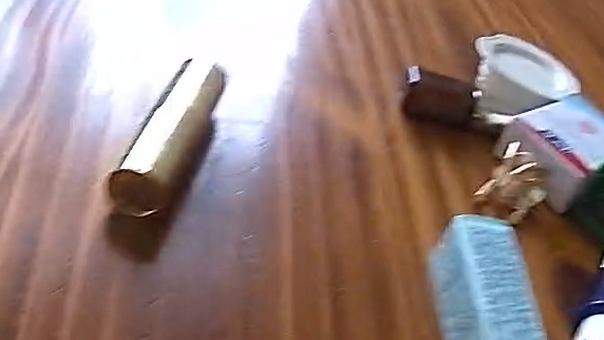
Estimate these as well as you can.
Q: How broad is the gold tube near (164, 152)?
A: 0.9 inches
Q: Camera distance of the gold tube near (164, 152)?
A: 8.8 inches
